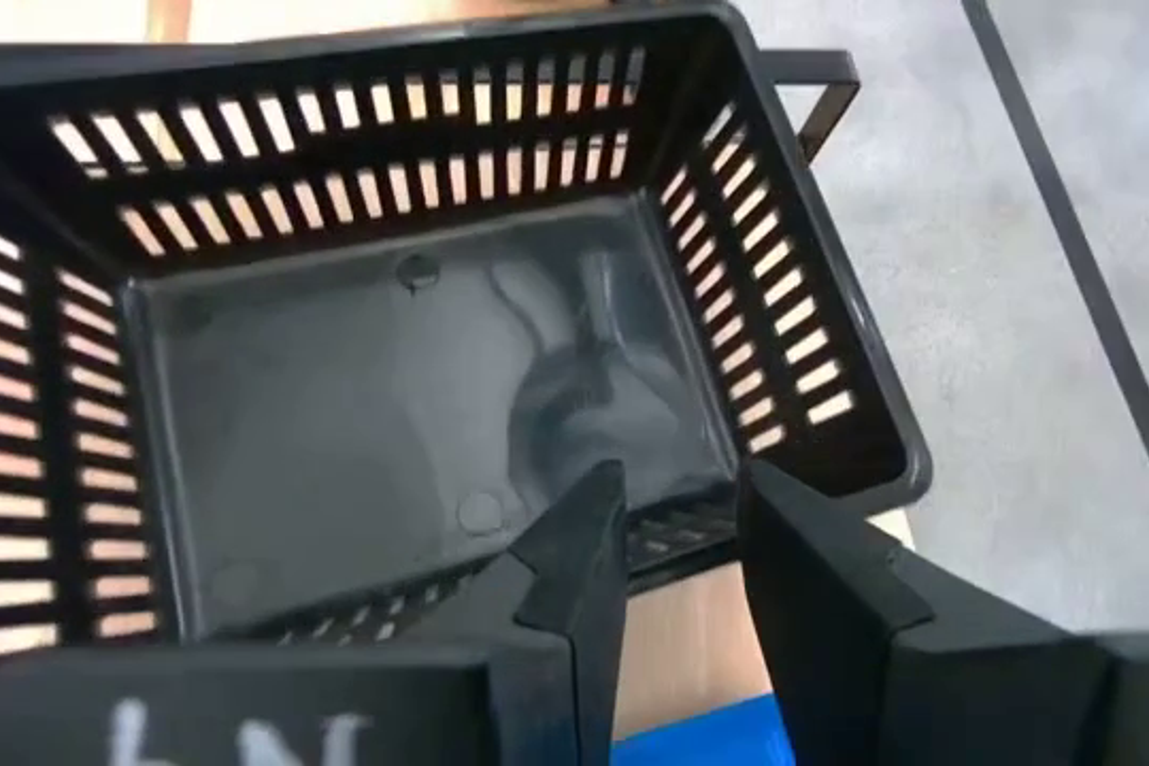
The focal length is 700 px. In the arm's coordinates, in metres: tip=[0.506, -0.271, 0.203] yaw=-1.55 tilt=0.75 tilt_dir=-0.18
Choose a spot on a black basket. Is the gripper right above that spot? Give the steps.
Black basket: at (386, 273)
Spot straight below the gripper: (560, 599)
Error right in the image ≈ -0.090 m
Error up in the image ≈ 0.147 m
Image right, in the arm's axes = (cos(yaw), sin(yaw)) = (cos(-1.55), sin(-1.55)) = (0.021, -1.000)
Image up, in the arm's axes = (-sin(yaw), cos(yaw)) = (1.000, 0.021)
Move = error right · image right + error up · image up = -0.090 · (0.021, -1.000) + 0.147 · (1.000, 0.021) = (0.145, 0.093) m
Goal = tip + move = (0.506, -0.271) + (0.145, 0.093) = (0.651, -0.178) m
Length of the move = √(0.145² + 0.093²) = 0.172 m
Lined up (within 0.02 m)? 0.172 ≥ 0.02, so no
